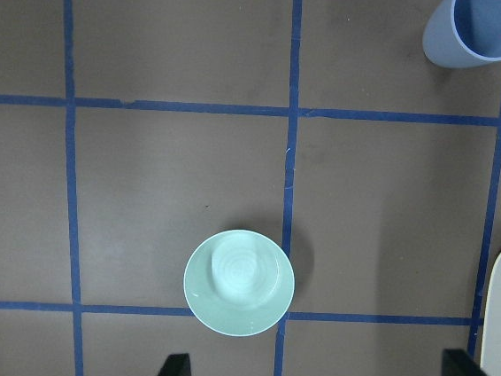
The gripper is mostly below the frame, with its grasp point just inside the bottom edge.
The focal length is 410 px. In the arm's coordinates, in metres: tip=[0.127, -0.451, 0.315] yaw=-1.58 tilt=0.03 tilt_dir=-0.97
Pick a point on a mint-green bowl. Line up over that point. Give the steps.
Mint-green bowl: pixel (238, 283)
Going straight down, the gripper lands at: (288, 235)
Gap right in the image ≈ -0.060 m
Gap up in the image ≈ -0.057 m
Image right, in the arm's axes = (cos(yaw), sin(yaw)) = (cos(-1.58), sin(-1.58)) = (-0.009, -1.000)
Image up, in the arm's axes = (-sin(yaw), cos(yaw)) = (1.000, -0.009)
Move = gap right * image right + gap up * image up = -0.060 * (-0.009, -1.000) + (-0.057) * (1.000, -0.009) = (-0.056, 0.061) m
Target = tip + move = (0.127, -0.451) + (-0.056, 0.061) = (0.071, -0.390) m
Length of the move = sqrt((-0.056)^2 + 0.061^2) = 0.083 m
Lined up to begin with (within 0.02 m)? 0.083 >= 0.02, so no
